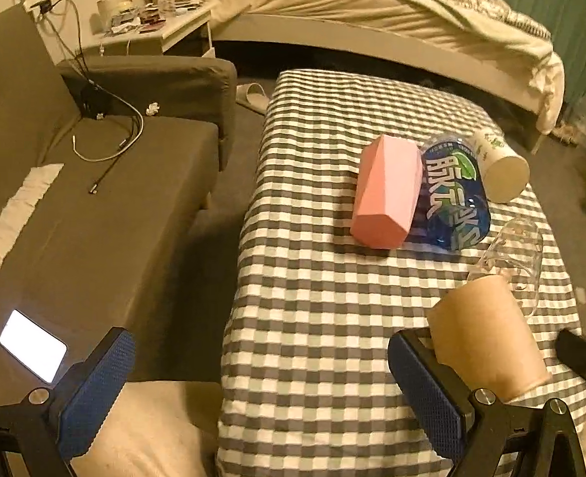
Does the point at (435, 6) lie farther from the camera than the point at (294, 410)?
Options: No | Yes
Yes

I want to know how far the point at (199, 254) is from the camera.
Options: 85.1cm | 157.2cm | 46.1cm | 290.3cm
85.1cm

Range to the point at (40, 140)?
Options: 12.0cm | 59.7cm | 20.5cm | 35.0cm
59.7cm

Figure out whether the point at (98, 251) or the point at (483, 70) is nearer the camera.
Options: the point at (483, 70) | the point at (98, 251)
the point at (98, 251)

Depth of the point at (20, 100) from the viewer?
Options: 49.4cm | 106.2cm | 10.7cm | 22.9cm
49.4cm

